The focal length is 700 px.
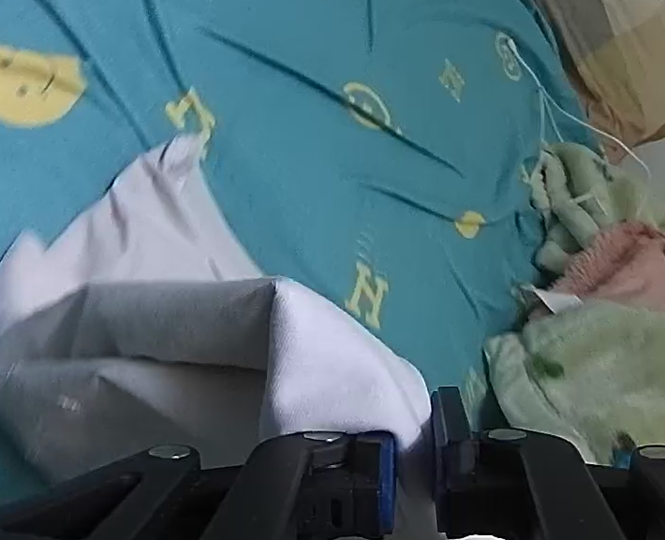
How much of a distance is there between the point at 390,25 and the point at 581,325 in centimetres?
38.1

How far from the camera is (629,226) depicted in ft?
2.874

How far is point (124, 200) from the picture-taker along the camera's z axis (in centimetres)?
38.2

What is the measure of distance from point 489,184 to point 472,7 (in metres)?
0.265

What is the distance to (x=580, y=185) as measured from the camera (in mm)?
981

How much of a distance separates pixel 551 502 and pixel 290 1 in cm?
56.1

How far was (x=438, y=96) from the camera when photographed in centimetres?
75.4

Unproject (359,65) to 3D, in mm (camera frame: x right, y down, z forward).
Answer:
(23, -191, 642)

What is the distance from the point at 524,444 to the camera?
0.333 feet

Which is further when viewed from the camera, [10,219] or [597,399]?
[597,399]

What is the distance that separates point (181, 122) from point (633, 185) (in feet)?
2.573

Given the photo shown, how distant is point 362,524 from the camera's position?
105mm

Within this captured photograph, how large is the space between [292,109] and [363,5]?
202mm

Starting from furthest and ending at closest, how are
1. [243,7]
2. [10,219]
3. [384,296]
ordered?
[384,296] → [243,7] → [10,219]

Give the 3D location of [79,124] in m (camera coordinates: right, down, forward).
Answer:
(-0.147, -0.082, 0.381)

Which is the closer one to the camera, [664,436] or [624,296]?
[664,436]

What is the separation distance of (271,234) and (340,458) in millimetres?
390

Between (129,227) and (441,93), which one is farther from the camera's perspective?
(441,93)

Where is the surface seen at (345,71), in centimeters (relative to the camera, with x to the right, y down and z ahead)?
(0.9, -17.9, 61.7)

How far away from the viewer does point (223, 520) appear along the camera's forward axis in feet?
0.261

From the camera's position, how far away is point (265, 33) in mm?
535

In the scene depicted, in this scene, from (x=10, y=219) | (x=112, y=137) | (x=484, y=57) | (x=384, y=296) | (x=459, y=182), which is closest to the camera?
(x=10, y=219)

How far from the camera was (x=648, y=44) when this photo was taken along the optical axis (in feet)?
3.789
